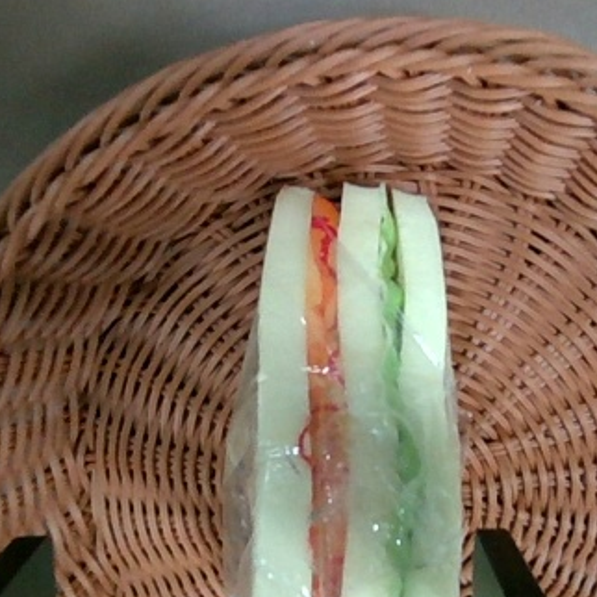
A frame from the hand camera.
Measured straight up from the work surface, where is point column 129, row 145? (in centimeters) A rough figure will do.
approx. 5 cm

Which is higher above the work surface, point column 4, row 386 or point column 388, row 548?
point column 388, row 548

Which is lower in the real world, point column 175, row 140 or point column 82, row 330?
point column 82, row 330

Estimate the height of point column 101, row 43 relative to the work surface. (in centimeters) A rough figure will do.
approx. 0 cm

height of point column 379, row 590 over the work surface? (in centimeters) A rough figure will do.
approx. 10 cm

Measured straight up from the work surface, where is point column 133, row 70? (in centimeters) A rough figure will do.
approx. 0 cm

